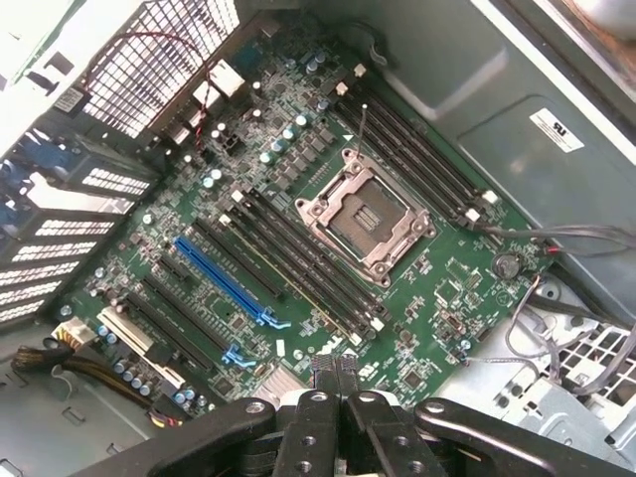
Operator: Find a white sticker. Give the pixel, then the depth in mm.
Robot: (556, 128), 217 millimeters
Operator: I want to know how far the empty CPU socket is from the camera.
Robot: 321 millimeters.
